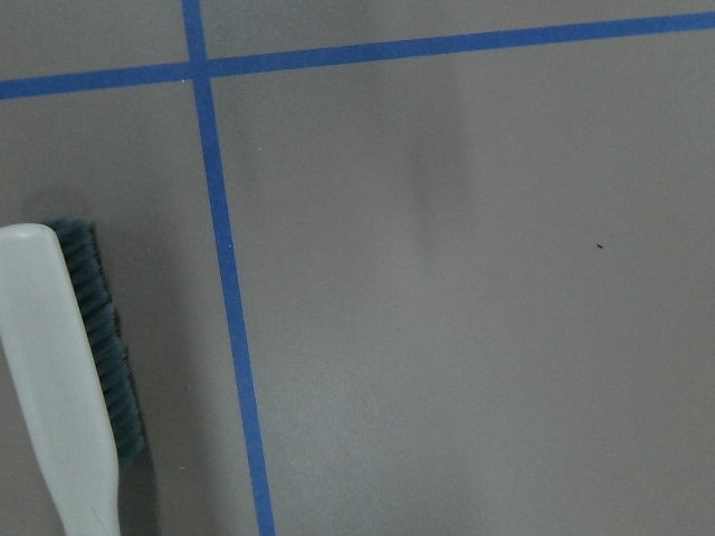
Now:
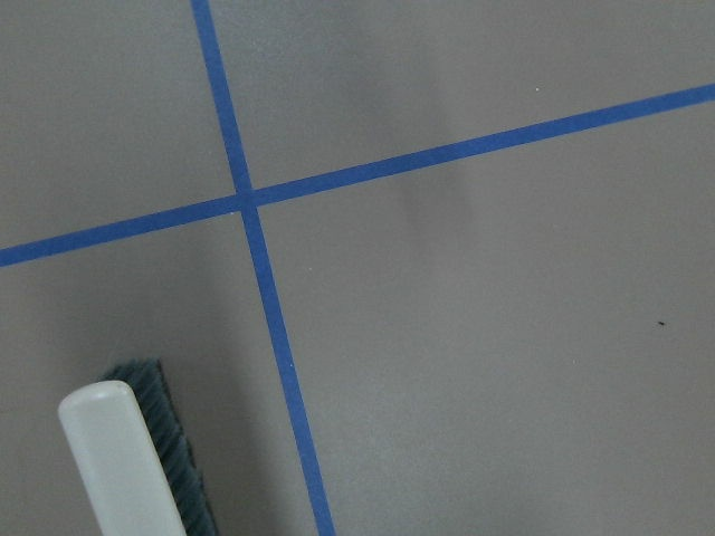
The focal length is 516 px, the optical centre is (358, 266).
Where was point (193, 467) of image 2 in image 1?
[118, 337]
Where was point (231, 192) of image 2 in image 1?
[184, 59]
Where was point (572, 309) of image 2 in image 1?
[514, 222]
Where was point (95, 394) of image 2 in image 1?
[17, 234]
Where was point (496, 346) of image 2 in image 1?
[436, 250]
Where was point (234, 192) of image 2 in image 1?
[186, 59]
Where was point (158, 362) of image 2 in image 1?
[91, 226]
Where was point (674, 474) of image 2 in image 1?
[591, 391]
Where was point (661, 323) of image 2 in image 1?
[600, 246]
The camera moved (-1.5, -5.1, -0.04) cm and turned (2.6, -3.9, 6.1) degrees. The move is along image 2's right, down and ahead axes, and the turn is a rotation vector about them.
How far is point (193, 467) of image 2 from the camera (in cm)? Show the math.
Same point in image 1: (118, 337)
Lens distortion: small
With the camera's turn undone = (118, 337) rotated by (-2.6, 3.9, -6.1) degrees = (167, 381)
Disparity in y = 381 − 467 = -86 px
Pixels from centre = 381 − 266 = 115 px
Depth = (focal length × move down − pixels from centre × move ahead) ÷ disparity = (516 × (-5.1) − 115 × (-0.04)) ÷ (-86) = (-2631.6 − (-4.6)) ÷ (-86) = -2627 ÷ (-86) = 30.5 cm
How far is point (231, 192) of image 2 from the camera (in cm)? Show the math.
Same point in image 1: (184, 59)
Lens distortion: small
With the camera's turn undone = (184, 59) rotated by (-2.6, 3.9, -6.1) degrees = (206, 107)
Disparity in y = 107 − 192 = -85 px
Pixels from centre = 107 − 266 = -159 px
Depth = (focal length × move down − pixels from centre × move ahead) ÷ disparity = (516 × (-5.1) − (-159) × (-0.04)) ÷ (-85) = (-2631.6 − 6.36) ÷ (-85) = -2637.96 ÷ (-85) = 31.0 cm
